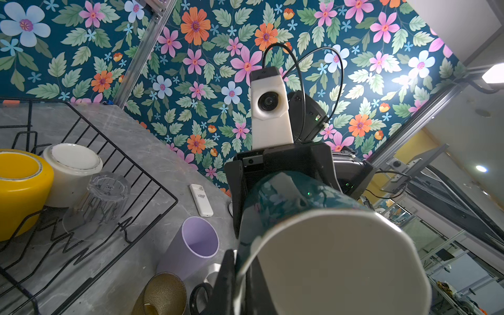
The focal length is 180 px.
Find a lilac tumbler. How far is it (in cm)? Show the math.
Position in the image: (195, 229)
Endpoints: (172, 240), (205, 261)
Span in the image = √((205 − 172)² + (261 − 240)²) = 39 px
True span ≈ 7.7 cm
Distance from the camera = focal length × true span ÷ span in the image = 180 × 7.7 ÷ 39 = 35.5 cm
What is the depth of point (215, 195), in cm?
73.4
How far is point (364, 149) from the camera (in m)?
0.757
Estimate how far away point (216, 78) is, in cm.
73.2
